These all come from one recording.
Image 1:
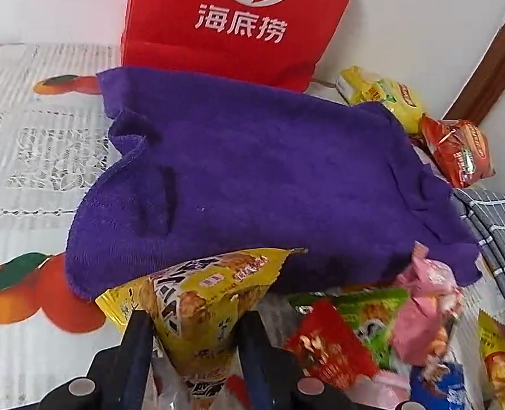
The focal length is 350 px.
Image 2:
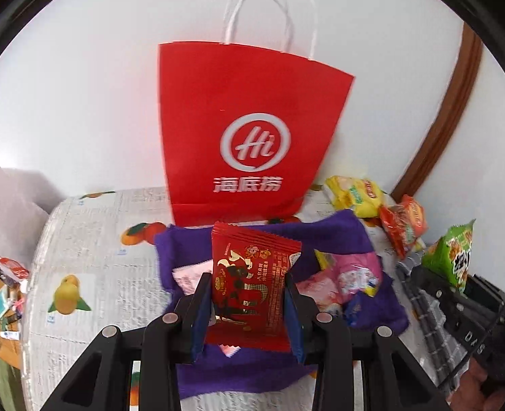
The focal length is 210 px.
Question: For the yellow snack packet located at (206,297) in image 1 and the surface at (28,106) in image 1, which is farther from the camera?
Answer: The surface at (28,106) in image 1

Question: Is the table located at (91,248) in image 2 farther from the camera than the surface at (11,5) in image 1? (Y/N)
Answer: N

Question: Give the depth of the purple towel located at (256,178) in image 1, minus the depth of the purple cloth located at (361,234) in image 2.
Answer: -5.0cm

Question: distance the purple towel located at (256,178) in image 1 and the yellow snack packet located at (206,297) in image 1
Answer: 19.3cm

